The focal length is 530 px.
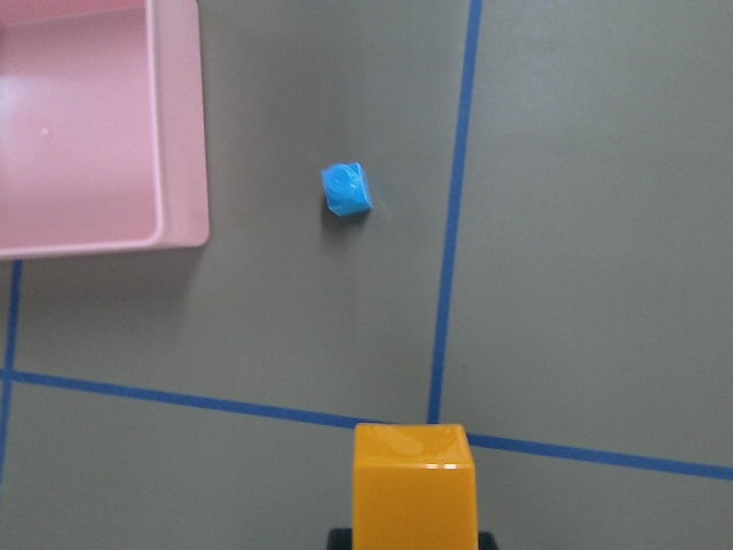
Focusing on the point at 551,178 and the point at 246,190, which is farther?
the point at 246,190

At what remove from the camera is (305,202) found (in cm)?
45.9

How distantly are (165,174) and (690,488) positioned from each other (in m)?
0.46

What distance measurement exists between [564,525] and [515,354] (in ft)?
0.46

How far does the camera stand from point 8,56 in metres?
0.50

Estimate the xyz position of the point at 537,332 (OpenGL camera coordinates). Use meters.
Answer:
(0.138, -0.048, -0.430)

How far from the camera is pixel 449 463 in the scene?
0.15m

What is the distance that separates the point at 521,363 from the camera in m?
0.43

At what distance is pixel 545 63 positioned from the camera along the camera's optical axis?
43.6 cm

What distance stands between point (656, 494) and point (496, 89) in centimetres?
34.8

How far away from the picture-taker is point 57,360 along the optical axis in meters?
0.48

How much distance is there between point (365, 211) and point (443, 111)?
0.348ft

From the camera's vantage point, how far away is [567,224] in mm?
429

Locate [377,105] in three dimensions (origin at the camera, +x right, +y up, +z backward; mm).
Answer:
(8, 143, -454)

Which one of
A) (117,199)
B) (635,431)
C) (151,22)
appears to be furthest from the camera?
(117,199)

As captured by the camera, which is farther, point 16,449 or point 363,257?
point 16,449

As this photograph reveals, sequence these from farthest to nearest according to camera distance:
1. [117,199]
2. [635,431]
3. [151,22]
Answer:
[117,199] > [635,431] > [151,22]

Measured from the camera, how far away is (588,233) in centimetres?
42.7

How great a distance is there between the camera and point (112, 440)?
475mm

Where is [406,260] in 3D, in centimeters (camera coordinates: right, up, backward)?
(3.2, 1.1, -44.6)

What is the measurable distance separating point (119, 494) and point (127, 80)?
373mm

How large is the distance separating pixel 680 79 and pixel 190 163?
0.40 meters
